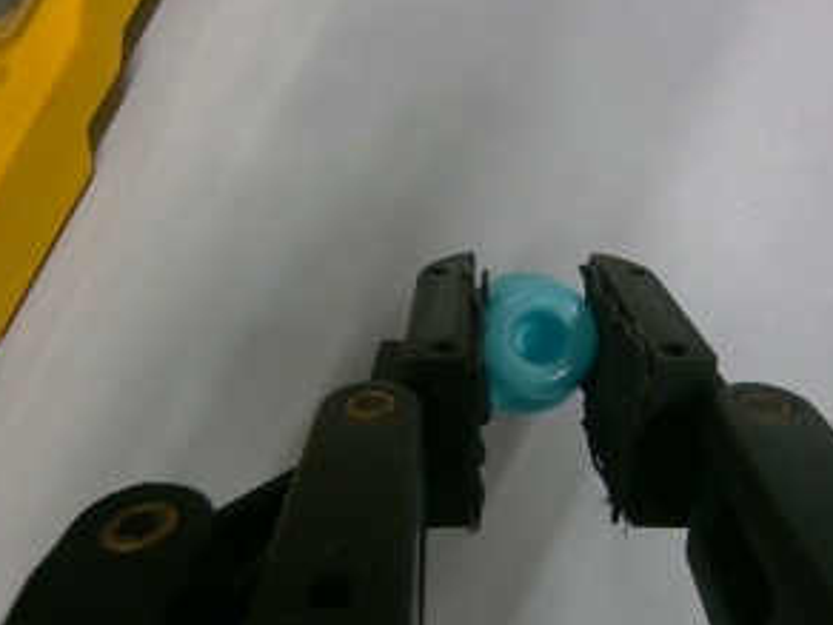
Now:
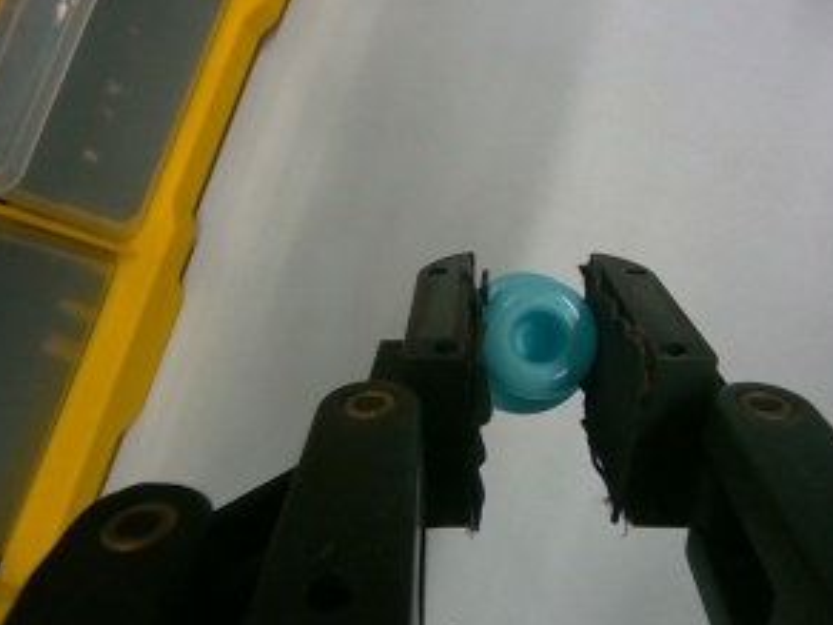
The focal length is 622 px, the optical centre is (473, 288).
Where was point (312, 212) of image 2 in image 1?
[312, 63]
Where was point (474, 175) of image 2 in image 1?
[583, 40]
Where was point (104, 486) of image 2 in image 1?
out of view
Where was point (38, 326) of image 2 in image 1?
out of view
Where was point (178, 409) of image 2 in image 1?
[61, 338]
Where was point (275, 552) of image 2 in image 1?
on the gripper
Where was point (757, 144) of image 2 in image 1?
out of view
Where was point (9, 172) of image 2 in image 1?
out of view
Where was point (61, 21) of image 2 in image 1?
out of view
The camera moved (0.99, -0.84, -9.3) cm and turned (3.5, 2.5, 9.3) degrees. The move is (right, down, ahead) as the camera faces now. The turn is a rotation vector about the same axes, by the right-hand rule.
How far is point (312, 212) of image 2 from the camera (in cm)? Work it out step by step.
In image 1: (312, 63)
Lens distortion: small
With the camera's turn undone = (312, 63) rotated by (-3.5, -2.5, -9.3) degrees = (255, 133)
Parallax in y = 133 - 212 = -79 px
Pixels from centre = 133 - 288 = -155 px
Depth = (focal length × move down - pixels from centre × move ahead) / parallax = (622 × (-0.84) - (-155) × (-9.3)) / (-79) = (-522.48 - 1441.5) / (-79) = -1963.98 / (-79) = 24.9 cm
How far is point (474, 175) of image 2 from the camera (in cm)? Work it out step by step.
In image 1: (583, 40)
Lens distortion: small
With the camera's turn undone = (583, 40) rotated by (-3.5, -2.5, -9.3) degrees = (516, 72)
Parallax in y = 72 - 175 = -103 px
Pixels from centre = 72 - 288 = -216 px
Depth = (focal length × move down - pixels from centre × move ahead) / parallax = (622 × (-0.84) - (-216) × (-9.3)) / (-103) = (-522.48 - 2008.8) / (-103) = -2531.28 / (-103) = 24.6 cm
